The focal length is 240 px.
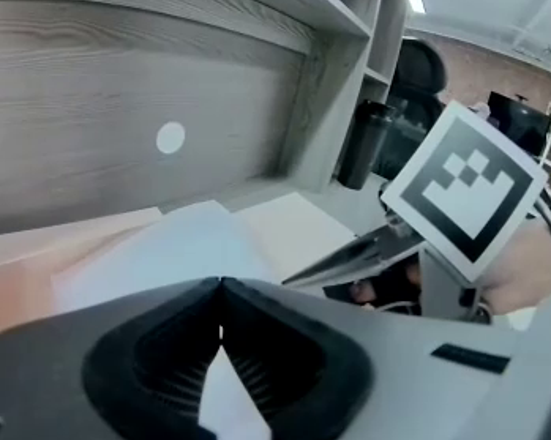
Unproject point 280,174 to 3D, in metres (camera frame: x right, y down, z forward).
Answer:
(0.013, -0.108, 0.567)

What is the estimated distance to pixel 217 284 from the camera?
4.25 inches

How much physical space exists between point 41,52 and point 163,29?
14.0 centimetres

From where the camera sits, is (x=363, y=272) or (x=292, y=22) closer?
(x=363, y=272)

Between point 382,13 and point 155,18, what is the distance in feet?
2.031

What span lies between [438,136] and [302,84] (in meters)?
0.420

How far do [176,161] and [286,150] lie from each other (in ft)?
0.936

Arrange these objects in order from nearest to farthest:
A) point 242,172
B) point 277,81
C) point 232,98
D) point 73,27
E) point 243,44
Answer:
point 73,27 → point 243,44 → point 232,98 → point 277,81 → point 242,172

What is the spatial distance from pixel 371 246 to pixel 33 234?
0.295 m

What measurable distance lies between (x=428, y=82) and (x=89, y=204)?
0.867m

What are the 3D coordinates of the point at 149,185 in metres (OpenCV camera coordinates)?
(-0.185, -0.046, 0.316)

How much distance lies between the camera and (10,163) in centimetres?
14.9

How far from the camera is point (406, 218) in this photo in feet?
0.385

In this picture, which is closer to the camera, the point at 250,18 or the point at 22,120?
the point at 22,120

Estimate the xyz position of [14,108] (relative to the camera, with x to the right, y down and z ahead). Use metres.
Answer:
(-0.248, -0.096, 0.126)

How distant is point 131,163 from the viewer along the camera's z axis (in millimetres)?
273

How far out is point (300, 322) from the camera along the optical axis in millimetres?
74

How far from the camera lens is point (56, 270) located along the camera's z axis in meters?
0.171

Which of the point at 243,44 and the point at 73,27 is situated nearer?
the point at 73,27

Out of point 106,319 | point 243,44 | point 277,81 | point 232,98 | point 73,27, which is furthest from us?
point 277,81

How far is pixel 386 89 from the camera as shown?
0.567m

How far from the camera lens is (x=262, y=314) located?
0.271ft

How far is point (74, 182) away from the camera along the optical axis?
0.730ft
